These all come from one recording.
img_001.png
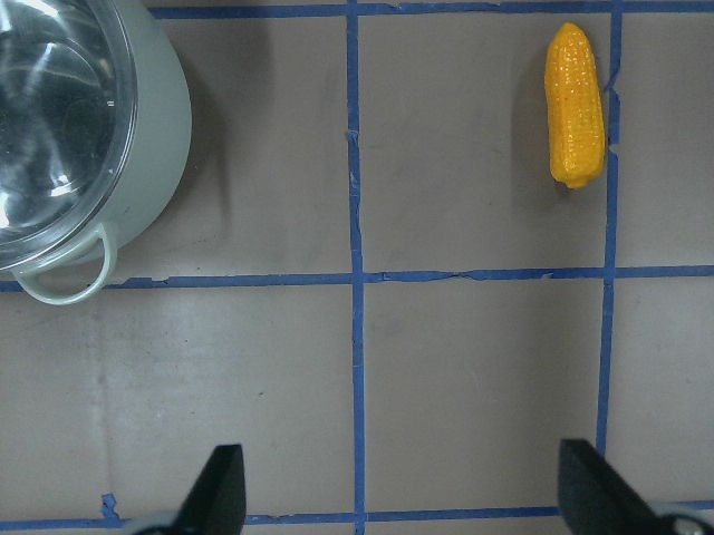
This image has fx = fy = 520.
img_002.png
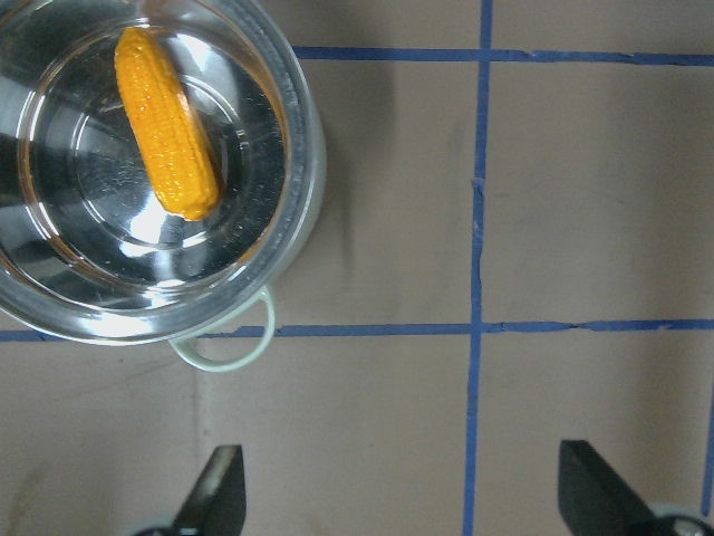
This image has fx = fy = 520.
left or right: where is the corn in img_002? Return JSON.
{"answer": "left"}
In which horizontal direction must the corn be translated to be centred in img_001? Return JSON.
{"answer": "left"}
